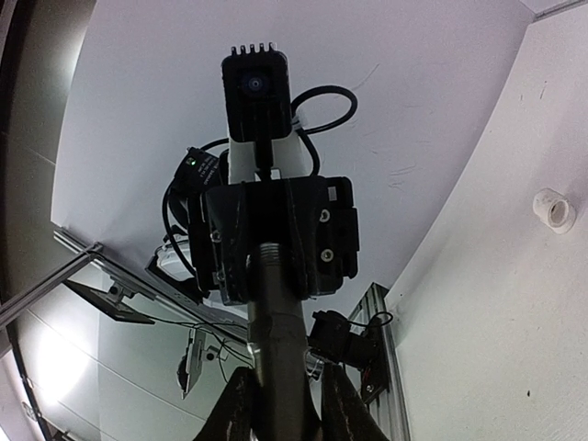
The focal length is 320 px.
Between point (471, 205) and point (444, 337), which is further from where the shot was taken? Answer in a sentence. Point (471, 205) is farther.
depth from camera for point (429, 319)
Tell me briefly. Somewhere near 467 millimetres.
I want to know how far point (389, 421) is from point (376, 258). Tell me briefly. About 367 millimetres.
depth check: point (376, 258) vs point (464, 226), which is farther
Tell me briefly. Point (376, 258), I'd say.
